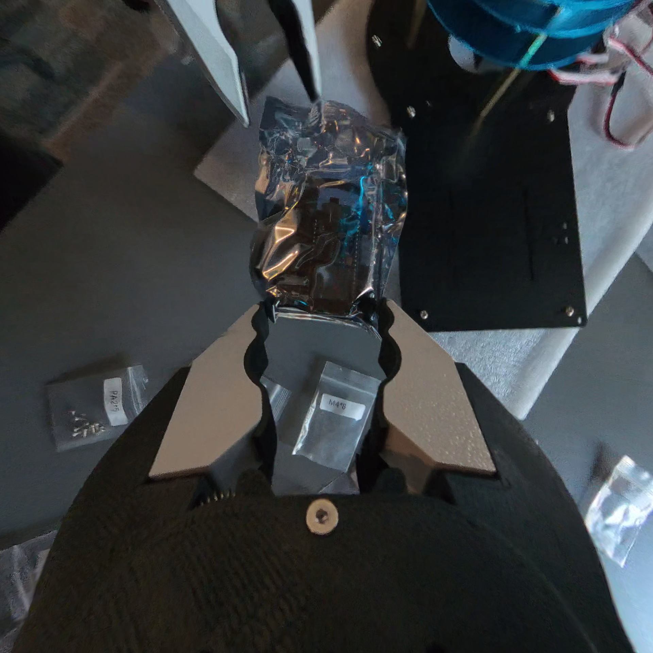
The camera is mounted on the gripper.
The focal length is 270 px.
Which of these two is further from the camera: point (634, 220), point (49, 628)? point (634, 220)
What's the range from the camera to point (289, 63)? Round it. 20 centimeters
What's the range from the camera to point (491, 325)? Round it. 19 centimeters
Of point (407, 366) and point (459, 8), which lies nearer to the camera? point (407, 366)
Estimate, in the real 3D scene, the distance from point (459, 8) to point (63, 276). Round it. 28 centimeters
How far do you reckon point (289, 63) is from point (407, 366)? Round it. 23 centimeters
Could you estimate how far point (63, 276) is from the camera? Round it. 18 centimeters
